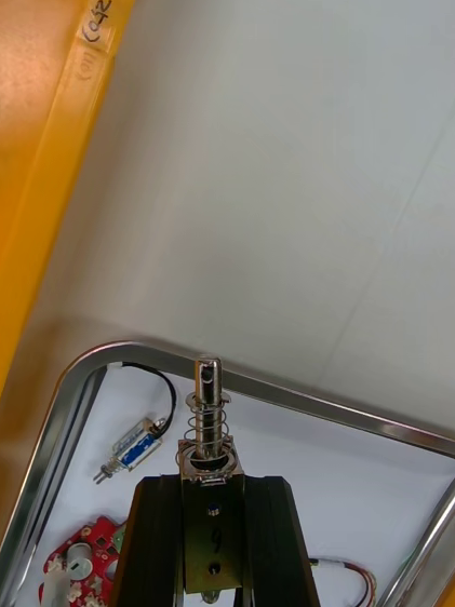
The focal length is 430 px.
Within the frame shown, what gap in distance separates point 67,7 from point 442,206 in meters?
0.255

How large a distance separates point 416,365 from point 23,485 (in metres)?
0.276

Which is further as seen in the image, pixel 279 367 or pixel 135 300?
pixel 279 367

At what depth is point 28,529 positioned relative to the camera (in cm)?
25.6

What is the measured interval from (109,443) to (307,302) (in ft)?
0.521

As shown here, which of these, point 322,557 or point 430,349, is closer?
point 430,349

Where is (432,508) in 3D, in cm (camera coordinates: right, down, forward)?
(17.3, 17.3, 36.5)

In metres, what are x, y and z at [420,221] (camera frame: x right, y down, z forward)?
(0.130, -0.055, 0.287)

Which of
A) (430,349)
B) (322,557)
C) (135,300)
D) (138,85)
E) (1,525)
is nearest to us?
(138,85)

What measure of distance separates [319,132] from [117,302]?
159 mm

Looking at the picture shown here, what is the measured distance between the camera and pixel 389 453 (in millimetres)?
336

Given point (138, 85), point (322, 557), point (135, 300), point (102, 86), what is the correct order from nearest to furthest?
point (102, 86) < point (138, 85) < point (135, 300) < point (322, 557)

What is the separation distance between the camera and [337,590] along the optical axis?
1.206 feet

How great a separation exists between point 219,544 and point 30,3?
0.807ft

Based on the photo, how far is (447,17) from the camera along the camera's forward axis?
0.252m

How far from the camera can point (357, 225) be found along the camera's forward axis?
0.277 metres

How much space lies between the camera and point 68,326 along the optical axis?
0.824ft

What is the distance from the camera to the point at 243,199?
0.254m

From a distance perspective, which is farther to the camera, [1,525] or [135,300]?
[1,525]

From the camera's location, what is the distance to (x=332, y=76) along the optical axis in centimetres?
24.6

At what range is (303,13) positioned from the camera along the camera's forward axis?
232 mm

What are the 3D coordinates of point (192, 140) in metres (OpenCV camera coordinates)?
(-0.020, -0.093, 0.238)

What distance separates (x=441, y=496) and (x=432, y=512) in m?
0.017
